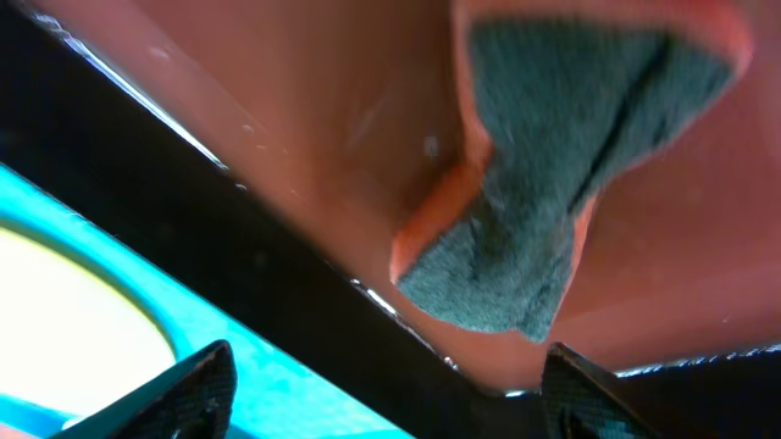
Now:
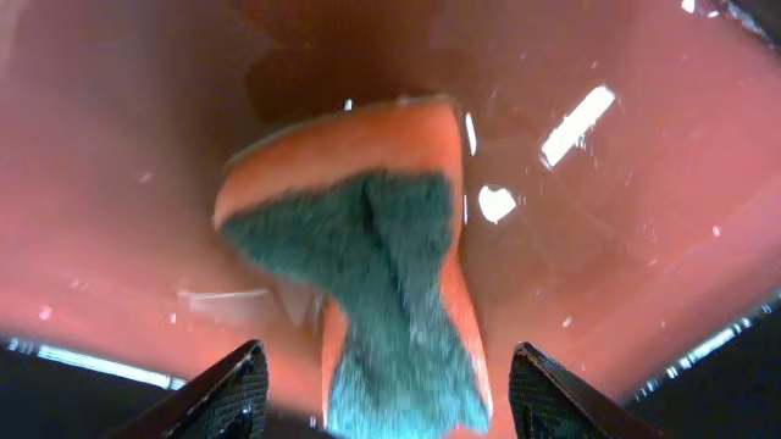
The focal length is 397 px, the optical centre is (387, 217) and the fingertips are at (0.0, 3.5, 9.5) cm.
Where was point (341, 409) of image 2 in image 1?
[428, 270]
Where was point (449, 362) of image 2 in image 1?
[553, 268]
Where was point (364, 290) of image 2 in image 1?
[575, 150]
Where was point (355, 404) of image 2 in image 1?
[445, 272]
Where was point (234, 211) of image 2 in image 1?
[503, 11]
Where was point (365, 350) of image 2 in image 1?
[491, 223]
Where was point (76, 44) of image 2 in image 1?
out of view
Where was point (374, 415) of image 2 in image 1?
[459, 288]
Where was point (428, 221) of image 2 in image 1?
[685, 107]
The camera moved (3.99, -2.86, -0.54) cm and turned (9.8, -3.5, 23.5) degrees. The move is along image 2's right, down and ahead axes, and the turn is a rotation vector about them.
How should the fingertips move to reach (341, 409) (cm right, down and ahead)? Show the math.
Match in image 1: (428, 270)
Lens distortion: small
With the camera's turn undone = (428, 270) rotated by (-9.8, 3.5, -23.5) degrees = (487, 313)
Shift in x = 487 - 341 = 146 px
Pixels from centre = 487 - 387 = 100 px
Depth = (focal length * move right - pixels from centre * move ahead) / shift = (397 * 3.99 - 100 * (-0.54)) / 146 = (1584.03 - (-54)) / 146 = 1638.03 / 146 = 11.2 cm
Right of the camera = (x - centre x) * depth / focal length = (341 - 387) * 11.2 / 397 = -1.3 cm
Down from the camera = (y - centre y) * depth / focal length = (409 - 217) * 11.2 / 397 = 5.4 cm
From the fingertips = (right, down, depth) - fingertips = (-1.3, 5.4, 11.2) - (0.0, 3.5, 9.5) = (-1.3, 1.9, 1.7) cm
Would the fingertips close on that exact spot? no
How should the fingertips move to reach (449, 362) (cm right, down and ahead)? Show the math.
Match in image 1: (553, 268)
Lens distortion: small
With the camera's turn undone = (553, 268) rotated by (-9.8, 3.5, -23.5) degrees = (607, 259)
Shift in x = 607 - 449 = 158 px
Pixels from centre = 607 - 387 = 220 px
Depth = (focal length * move right - pixels from centre * move ahead) / shift = (397 * 3.99 - 220 * (-0.54)) / 158 = (1584.03 - (-118.8)) / 158 = 1702.83 / 158 = 10.8 cm
Right of the camera = (x - centre x) * depth / focal length = (449 - 387) * 10.8 / 397 = 1.7 cm
Down from the camera = (y - centre y) * depth / focal length = (362 - 217) * 10.8 / 397 = 3.9 cm
From the fingertips = (right, down, depth) - fingertips = (1.7, 3.9, 10.8) - (0.0, 3.5, 9.5) = (1.7, 0.4, 1.3) cm
Would the fingertips close on that exact spot? maybe
